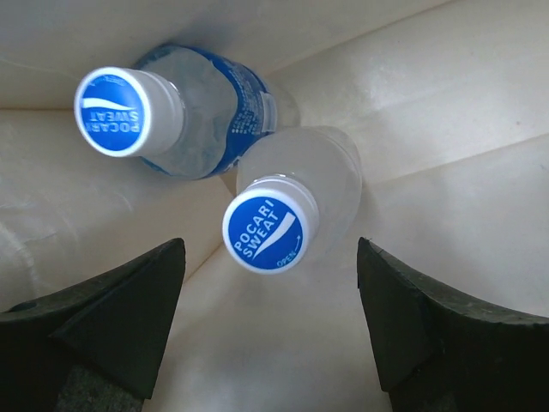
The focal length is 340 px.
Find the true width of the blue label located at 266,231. 25 millimetres
